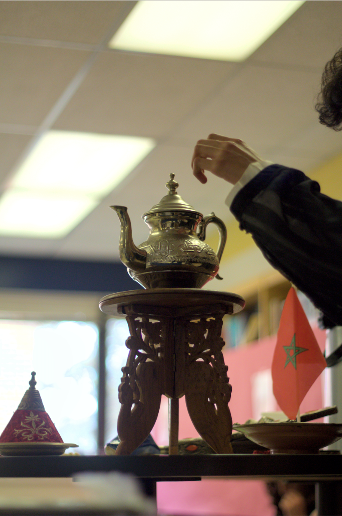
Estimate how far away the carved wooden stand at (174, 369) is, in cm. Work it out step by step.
Edges: (129, 290), (129, 454)
True size ≈ 33.5 cm
Size in the image = 454 − 290 = 164 px
Focal length ≈ 1340 px
Depth = focal length × true size ÷ size in the image = 1340 × 33.5 ÷ 164 = 273.7 cm
